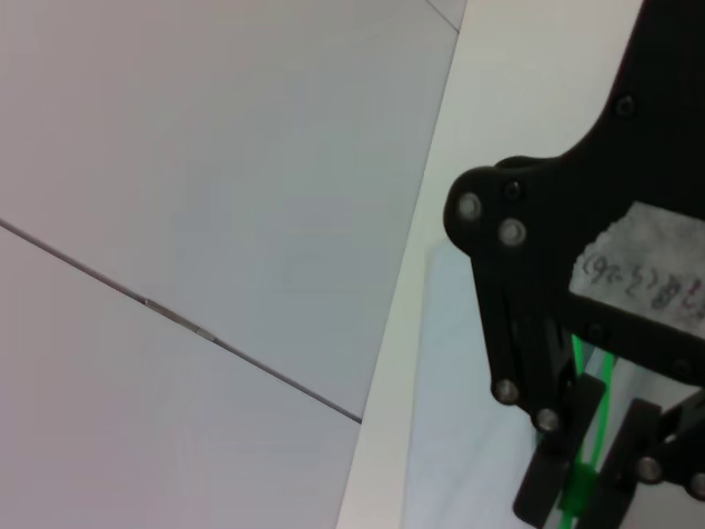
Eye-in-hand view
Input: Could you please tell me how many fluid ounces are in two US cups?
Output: There are 16 US fluid ounces in two US cups.
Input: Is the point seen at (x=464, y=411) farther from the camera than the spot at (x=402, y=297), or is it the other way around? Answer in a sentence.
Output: Of the point seen at (x=464, y=411) and the spot at (x=402, y=297), the camera is farther from the spot at (x=402, y=297).
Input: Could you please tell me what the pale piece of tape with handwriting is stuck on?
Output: The tape is stuck on the black body of the gripper.
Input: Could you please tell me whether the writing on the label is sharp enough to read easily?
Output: No, the writing looks blurry and is hard to read.
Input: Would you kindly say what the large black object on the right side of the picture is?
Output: It is a black robotic gripper with jointed links and bolts.
